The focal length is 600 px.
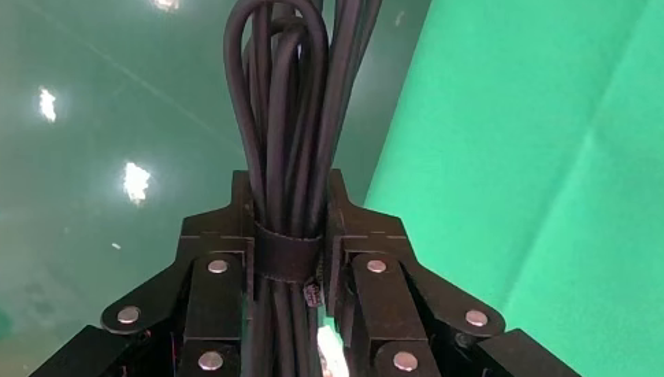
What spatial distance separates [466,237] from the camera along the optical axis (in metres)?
0.395

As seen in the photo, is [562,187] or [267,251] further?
[562,187]

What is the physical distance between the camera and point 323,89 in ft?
0.457

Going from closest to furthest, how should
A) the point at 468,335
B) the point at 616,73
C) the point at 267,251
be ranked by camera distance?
the point at 468,335 → the point at 267,251 → the point at 616,73

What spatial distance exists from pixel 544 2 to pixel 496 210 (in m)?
0.123

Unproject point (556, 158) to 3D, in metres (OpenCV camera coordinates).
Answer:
(0.123, -0.017, 0.349)

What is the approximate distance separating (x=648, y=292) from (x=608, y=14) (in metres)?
0.147

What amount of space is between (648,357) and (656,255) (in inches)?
2.30

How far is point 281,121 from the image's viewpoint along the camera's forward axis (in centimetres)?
13.9

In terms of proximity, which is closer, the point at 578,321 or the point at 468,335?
the point at 468,335

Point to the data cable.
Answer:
(297, 50)

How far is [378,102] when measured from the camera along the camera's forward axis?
0.411 meters

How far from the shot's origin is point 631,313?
345 millimetres

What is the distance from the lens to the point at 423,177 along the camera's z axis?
0.404 m

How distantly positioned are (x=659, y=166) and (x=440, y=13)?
5.73 inches

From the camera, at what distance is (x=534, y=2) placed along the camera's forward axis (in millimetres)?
335

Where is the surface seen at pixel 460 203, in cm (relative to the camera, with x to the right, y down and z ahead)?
(8.0, 0.9, 39.2)

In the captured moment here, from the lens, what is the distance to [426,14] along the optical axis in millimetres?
375
